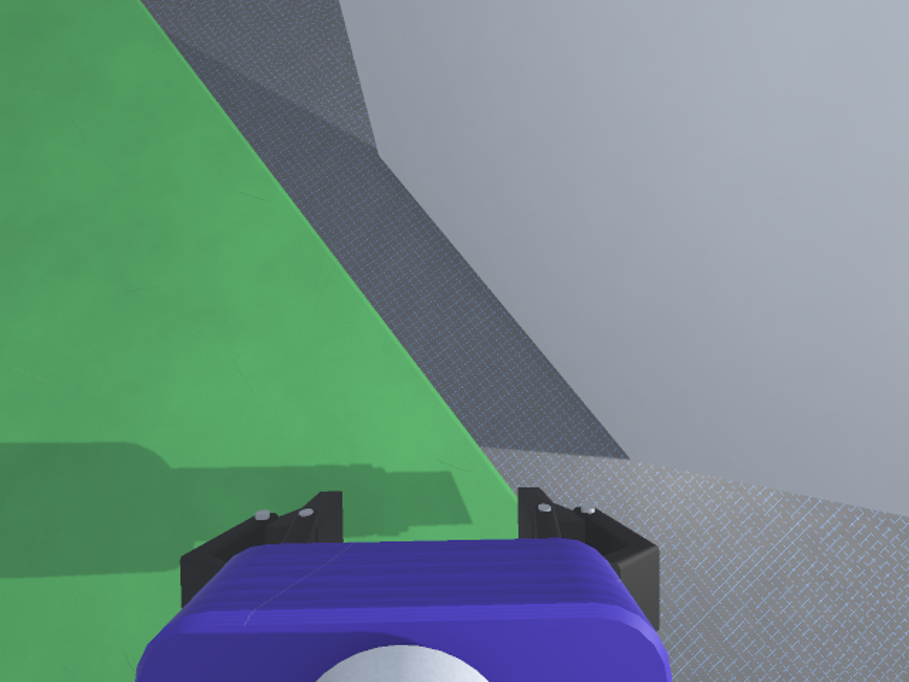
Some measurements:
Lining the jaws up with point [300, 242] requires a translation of 7 cm left and 12 cm up.
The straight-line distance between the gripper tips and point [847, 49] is 38 cm.
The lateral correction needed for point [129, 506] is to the left.
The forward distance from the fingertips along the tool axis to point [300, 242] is 4 cm.
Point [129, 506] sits 17 cm from the camera.
